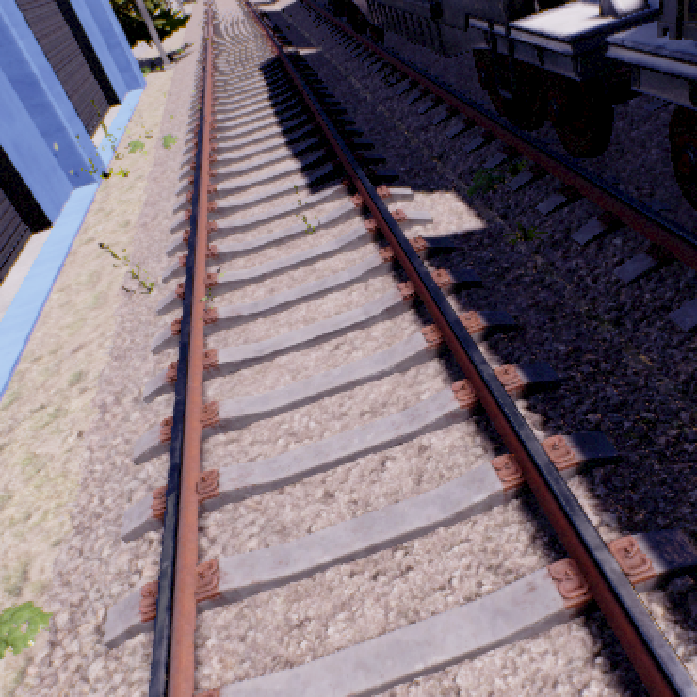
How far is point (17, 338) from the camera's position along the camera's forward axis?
7284mm

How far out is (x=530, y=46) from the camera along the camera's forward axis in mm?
5933

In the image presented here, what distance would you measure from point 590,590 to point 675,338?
86.5 inches

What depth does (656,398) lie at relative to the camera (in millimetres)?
3666

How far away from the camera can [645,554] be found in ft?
8.58

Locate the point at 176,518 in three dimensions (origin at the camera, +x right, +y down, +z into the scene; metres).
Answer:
(-0.99, 1.01, 3.55)

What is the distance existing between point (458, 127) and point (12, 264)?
675 cm

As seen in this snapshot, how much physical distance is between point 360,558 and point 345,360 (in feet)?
6.31

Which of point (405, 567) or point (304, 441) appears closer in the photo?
point (405, 567)

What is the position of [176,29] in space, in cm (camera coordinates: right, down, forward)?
(-623, -1167, 2407)

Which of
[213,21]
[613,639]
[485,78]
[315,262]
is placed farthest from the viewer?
[213,21]

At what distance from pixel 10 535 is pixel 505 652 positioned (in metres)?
3.70

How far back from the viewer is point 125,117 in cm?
1707

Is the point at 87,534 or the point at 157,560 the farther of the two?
the point at 87,534

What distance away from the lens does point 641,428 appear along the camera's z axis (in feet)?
11.4

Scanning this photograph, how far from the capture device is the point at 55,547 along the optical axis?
14.0 ft

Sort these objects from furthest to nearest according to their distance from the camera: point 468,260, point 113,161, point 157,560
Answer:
point 113,161, point 468,260, point 157,560

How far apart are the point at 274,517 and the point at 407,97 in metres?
9.08

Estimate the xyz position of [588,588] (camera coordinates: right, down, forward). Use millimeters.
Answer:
(1100, 1101, 2583)

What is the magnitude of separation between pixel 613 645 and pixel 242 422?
2.95 m

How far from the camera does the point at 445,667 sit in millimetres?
2643

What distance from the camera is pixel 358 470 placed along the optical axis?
3.86 m
